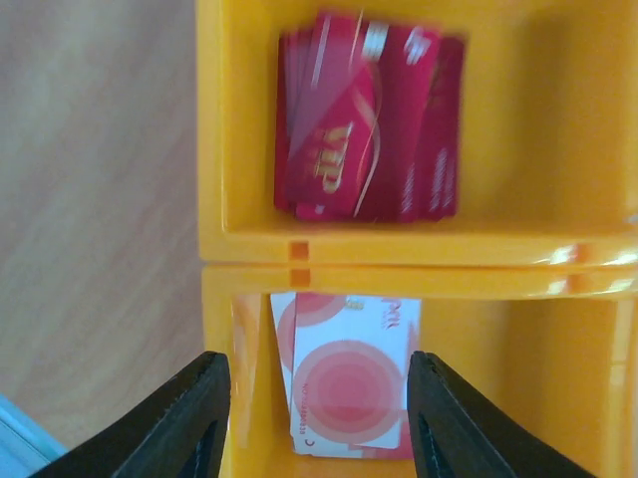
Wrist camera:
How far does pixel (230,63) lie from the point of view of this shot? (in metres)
0.139

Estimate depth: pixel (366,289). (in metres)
0.133

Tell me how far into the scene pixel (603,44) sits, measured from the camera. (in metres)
0.159

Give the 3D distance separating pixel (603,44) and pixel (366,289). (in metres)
0.142

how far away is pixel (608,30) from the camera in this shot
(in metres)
0.157

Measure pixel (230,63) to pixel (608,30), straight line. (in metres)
0.151

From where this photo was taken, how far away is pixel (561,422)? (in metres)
0.187

